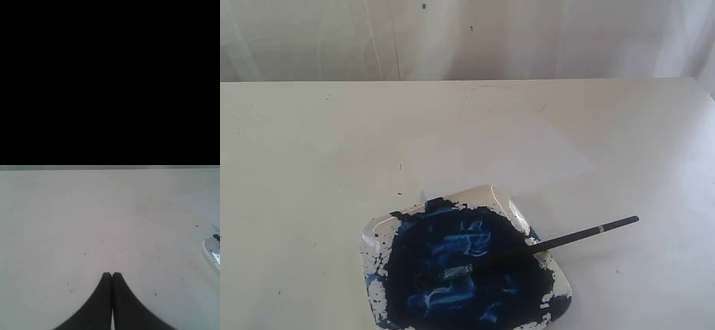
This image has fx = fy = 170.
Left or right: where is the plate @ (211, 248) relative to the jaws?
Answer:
I'm going with right.
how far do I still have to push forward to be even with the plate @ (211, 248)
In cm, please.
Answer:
I'd say 19.6 centimeters.
